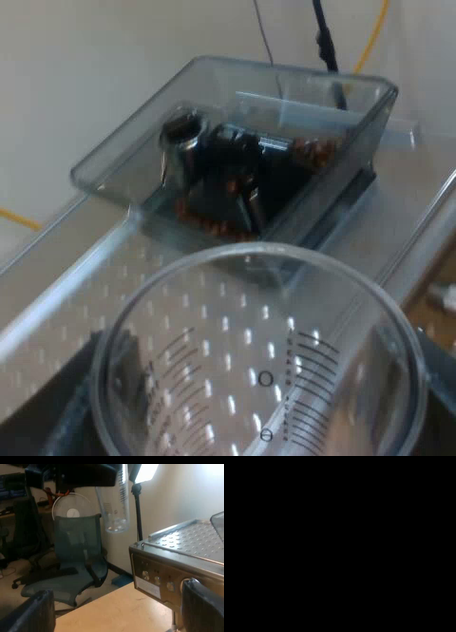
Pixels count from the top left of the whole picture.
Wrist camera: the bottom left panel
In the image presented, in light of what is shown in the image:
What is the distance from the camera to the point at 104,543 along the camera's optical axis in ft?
8.076

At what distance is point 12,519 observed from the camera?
3048mm

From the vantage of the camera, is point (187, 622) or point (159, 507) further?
point (159, 507)

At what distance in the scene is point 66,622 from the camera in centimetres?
75.0

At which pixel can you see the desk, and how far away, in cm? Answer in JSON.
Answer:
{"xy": [115, 611], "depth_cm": 76.4}

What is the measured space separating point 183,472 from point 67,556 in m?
1.070

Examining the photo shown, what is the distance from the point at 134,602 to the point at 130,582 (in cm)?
150.9

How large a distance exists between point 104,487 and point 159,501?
127.7 centimetres

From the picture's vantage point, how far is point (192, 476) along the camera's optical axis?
1.229 m

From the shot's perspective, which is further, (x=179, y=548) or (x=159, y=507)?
(x=159, y=507)

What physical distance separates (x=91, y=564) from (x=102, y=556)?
0.137 meters

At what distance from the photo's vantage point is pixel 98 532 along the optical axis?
164.2cm

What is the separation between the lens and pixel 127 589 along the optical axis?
2.914 ft

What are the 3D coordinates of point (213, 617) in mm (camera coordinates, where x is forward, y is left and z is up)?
(81, -37, -25)

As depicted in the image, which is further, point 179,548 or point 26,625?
point 179,548

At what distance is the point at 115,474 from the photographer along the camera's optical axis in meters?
0.272

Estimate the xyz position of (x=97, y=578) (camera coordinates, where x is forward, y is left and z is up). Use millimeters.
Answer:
(1526, 124, -191)

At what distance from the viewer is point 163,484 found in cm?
141.8
